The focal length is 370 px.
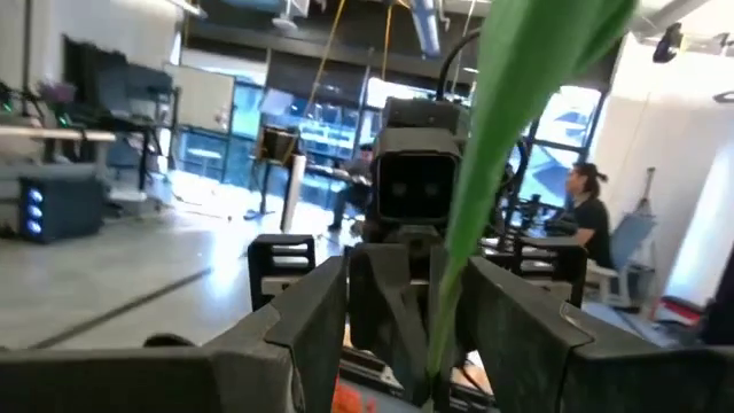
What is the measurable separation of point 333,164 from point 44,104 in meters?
2.678

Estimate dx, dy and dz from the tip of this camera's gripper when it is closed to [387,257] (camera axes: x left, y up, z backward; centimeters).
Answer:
(0.2, -0.5, -7.6)

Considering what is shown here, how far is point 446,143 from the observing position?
0.208 m

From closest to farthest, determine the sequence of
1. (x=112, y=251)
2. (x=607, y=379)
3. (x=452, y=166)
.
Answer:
(x=607, y=379) → (x=452, y=166) → (x=112, y=251)

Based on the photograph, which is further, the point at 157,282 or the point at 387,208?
the point at 157,282

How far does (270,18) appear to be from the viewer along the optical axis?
4.328 meters

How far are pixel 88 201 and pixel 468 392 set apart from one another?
343.1 centimetres

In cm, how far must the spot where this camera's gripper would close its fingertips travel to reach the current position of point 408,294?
6.6

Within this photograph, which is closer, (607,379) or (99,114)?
(607,379)

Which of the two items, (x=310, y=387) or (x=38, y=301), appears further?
(x=38, y=301)

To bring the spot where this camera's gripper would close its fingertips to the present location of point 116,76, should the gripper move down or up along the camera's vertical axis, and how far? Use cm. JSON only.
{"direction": "up", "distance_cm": 122.5}

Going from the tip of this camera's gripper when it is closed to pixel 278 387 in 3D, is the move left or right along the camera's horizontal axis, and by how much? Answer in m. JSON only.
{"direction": "left", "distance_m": 0.023}

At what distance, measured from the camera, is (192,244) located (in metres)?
3.470

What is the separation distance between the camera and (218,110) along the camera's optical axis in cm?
426.9

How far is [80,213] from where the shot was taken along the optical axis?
116.80 inches

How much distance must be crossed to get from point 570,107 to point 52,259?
500.6 cm

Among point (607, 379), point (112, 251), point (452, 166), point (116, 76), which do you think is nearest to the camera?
point (607, 379)

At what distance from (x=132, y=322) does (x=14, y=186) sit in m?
1.738

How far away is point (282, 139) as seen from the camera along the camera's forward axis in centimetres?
412.6

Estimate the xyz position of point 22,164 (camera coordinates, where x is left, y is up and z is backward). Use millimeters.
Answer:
(2519, 326, -2657)

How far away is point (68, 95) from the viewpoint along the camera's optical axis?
2.831 metres

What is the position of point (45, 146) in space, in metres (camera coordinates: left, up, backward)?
(2.556, 0.499, -2.884)

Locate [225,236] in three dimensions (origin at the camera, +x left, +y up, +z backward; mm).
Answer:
(1525, -284, -3887)

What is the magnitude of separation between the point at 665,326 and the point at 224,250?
14.925 feet

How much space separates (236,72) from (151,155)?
53.63 inches

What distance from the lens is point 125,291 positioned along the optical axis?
2.422 meters

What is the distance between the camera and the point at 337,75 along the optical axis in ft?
14.540
